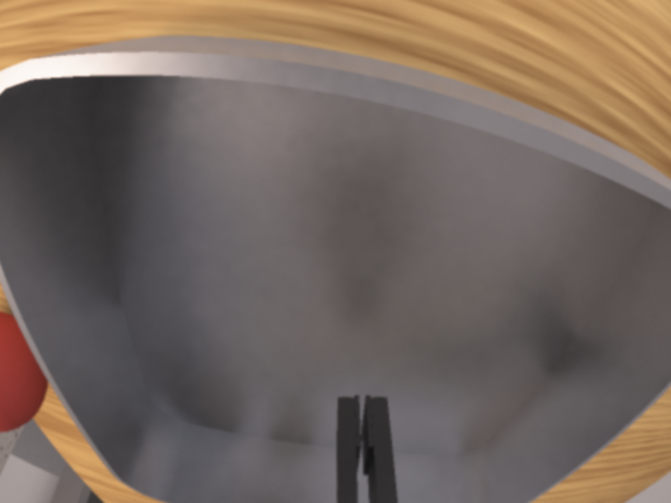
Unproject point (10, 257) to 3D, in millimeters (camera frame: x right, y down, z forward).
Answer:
(-84, 0, 71)

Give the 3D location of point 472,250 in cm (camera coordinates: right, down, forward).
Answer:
(4.7, -0.1, 12.3)

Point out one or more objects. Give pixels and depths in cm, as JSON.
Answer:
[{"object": "bin", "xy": [334, 273], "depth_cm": 13.0}]

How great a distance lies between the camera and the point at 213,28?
0.09 metres

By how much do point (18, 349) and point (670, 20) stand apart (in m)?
0.30

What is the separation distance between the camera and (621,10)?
7.5 cm

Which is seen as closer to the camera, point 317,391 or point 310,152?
point 310,152

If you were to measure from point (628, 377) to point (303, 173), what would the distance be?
14.2 centimetres

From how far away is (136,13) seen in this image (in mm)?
84

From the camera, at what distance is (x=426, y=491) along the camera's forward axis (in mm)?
184

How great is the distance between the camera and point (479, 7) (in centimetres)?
8.3

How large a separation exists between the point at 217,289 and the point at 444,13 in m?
0.12

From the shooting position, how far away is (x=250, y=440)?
195mm

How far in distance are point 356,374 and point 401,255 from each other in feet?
0.22

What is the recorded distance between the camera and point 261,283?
13.4 centimetres

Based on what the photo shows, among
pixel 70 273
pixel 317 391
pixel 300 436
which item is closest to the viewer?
pixel 70 273

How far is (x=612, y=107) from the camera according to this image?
0.09 meters

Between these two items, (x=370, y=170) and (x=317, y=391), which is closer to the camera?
(x=370, y=170)
